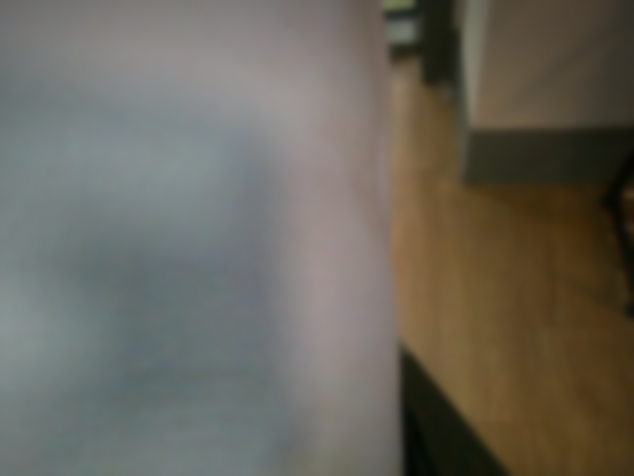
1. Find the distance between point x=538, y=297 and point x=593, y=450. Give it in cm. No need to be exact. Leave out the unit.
19
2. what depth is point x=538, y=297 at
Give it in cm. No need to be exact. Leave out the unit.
66
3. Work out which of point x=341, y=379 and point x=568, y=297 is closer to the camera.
point x=341, y=379
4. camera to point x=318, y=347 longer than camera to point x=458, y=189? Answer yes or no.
no
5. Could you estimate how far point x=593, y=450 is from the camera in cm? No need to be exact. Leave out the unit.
55
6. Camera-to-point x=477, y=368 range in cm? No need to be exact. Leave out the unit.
62
